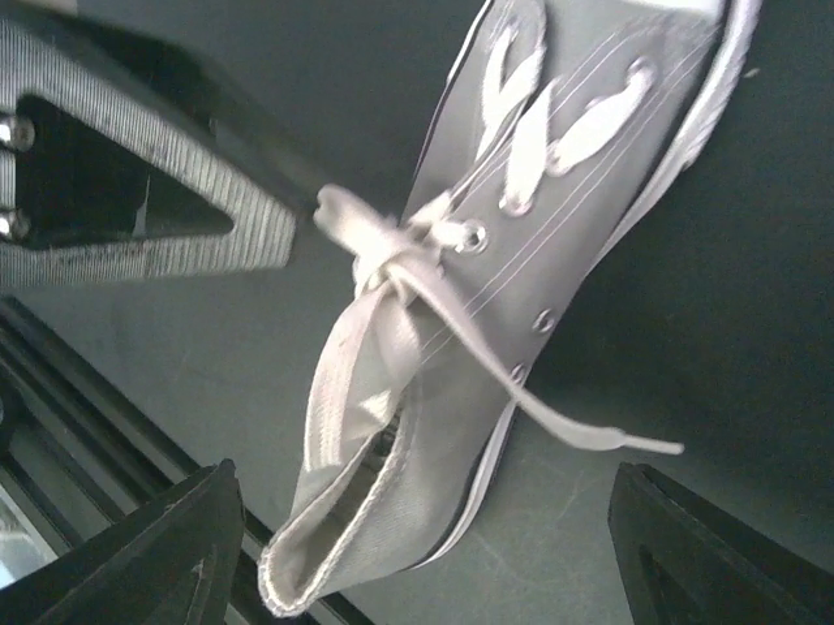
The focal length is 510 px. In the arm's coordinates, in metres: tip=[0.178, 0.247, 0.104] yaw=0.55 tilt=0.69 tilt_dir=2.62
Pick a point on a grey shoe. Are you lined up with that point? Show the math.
Grey shoe: at (563, 129)
Going straight down, the gripper lands at: (526, 440)
Offset right in the picture ≈ 0.023 m
Offset up in the picture ≈ 0.089 m
Picture right, in the arm's axes = (cos(yaw), sin(yaw)) = (cos(0.55), sin(0.55)) = (0.853, 0.523)
Picture up, in the arm's axes = (-sin(yaw), cos(yaw)) = (-0.523, 0.853)
Move = offset right · picture right + offset up · picture up = 0.023 · (0.853, 0.523) + 0.089 · (-0.523, 0.853) = (-0.027, 0.088) m
Target = tip + move = (0.178, 0.247) + (-0.027, 0.088) = (0.151, 0.335) m
Length of the move = √((-0.027)² + 0.088²) = 0.092 m
Lined up (within 0.02 m)? 0.092 ≥ 0.02, so no
